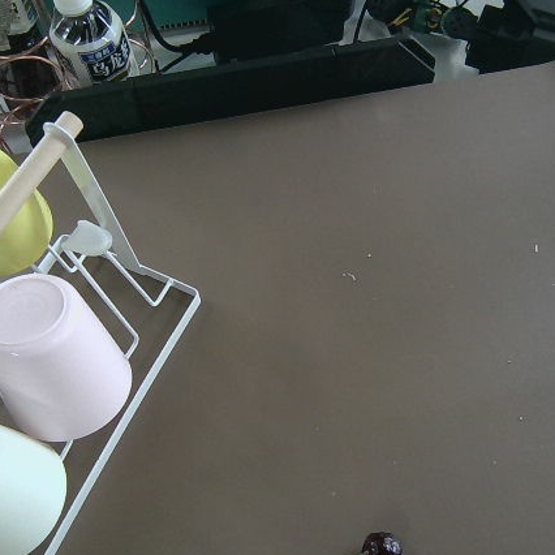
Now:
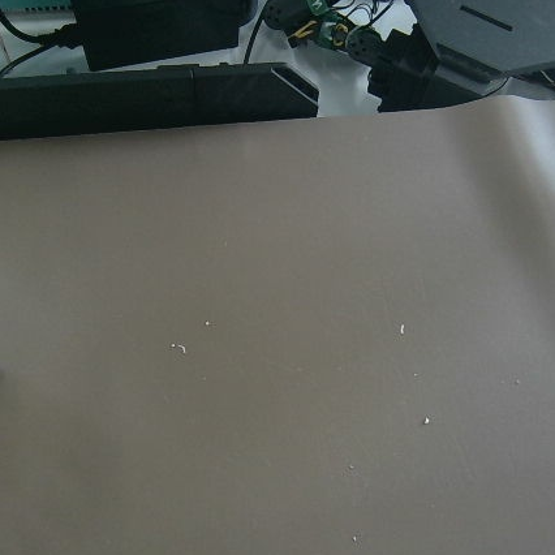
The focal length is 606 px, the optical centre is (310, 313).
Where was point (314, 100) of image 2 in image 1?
[431, 68]
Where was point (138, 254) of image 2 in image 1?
[304, 205]
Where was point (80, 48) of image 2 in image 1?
[211, 54]
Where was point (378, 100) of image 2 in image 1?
[475, 70]
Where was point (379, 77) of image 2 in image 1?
[478, 48]
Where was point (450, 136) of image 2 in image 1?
[554, 86]
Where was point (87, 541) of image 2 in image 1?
[300, 430]
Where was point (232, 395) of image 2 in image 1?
[399, 311]
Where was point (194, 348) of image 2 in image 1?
[362, 276]
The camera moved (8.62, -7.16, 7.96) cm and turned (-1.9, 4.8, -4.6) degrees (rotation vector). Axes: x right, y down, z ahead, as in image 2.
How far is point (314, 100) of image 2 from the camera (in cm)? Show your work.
Match in image 1: (431, 68)
Lens distortion: small
Without the rotation = (431, 68) rotated by (1.9, -4.8, 4.6) degrees = (400, 57)
Disparity in x = 400 - 314 = 86 px
Pixels from centre = 400 - 310 = 90 px
Depth = (focal length * move right - pixels from centre * move ahead) / disparity = (606 * 8.62 - 90 * 7.96) / 86 = (5223.72 - 716.4) / 86 = 4507.32 / 86 = 52.4 cm
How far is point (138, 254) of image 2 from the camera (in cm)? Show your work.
Match in image 1: (304, 205)
Lens distortion: small
Without the rotation = (304, 205) rotated by (1.9, -4.8, 4.6) degrees = (263, 182)
Disparity in x = 263 - 138 = 125 px
Pixels from centre = 263 - 310 = -47 px
Depth = (focal length * move right - pixels from centre * move ahead) / disparity = (606 * 8.62 - (-47) * 7.96) / 125 = (5223.72 - (-374.12)) / 125 = 5597.84 / 125 = 44.8 cm
